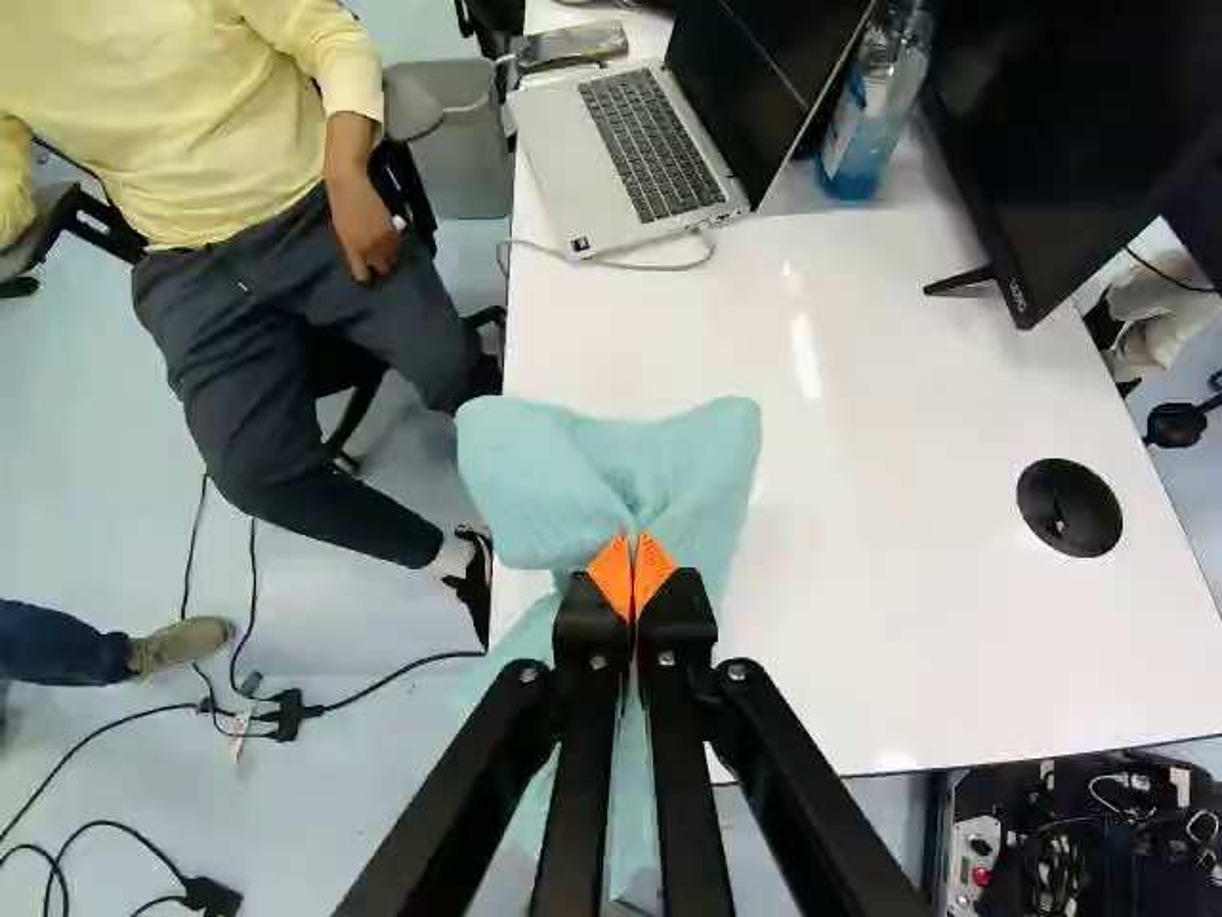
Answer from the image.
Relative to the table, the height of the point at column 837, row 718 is 0.0 cm.
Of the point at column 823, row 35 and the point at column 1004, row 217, the point at column 823, row 35 is higher.
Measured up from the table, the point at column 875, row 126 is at 7.8 cm.
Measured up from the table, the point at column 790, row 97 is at 9.7 cm.
